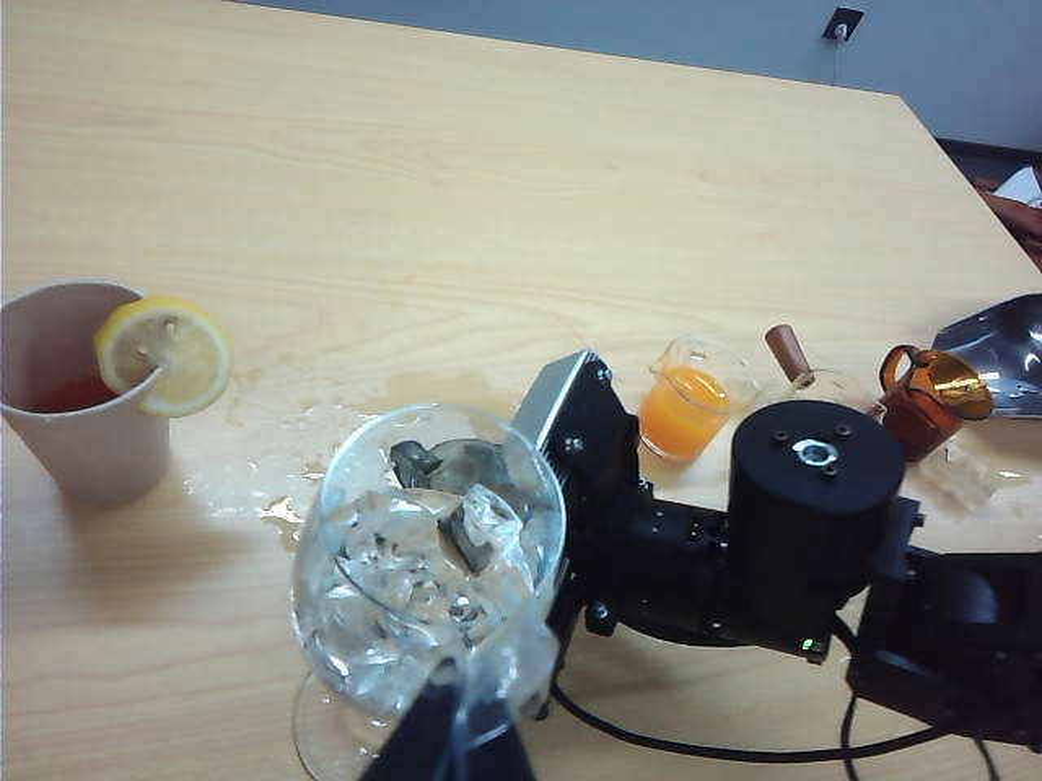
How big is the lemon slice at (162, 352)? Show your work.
Real size ≈ 5.1 cm
Endpoints: (162, 296), (162, 417)
Size in pixels = 417 - 296 = 121 px
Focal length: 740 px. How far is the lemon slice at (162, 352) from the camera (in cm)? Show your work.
Distance from the camera = focal length × real size / size in pixels = 740 × 5.1 / 121 = 31.2 cm
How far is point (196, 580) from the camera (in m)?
0.355
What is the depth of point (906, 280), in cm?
66.3
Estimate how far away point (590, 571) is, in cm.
32.9
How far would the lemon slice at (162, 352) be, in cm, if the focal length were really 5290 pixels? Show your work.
Distance from the camera = focal length × real size / size in pixels = 5290 × 5.1 / 121 = 223.0 cm
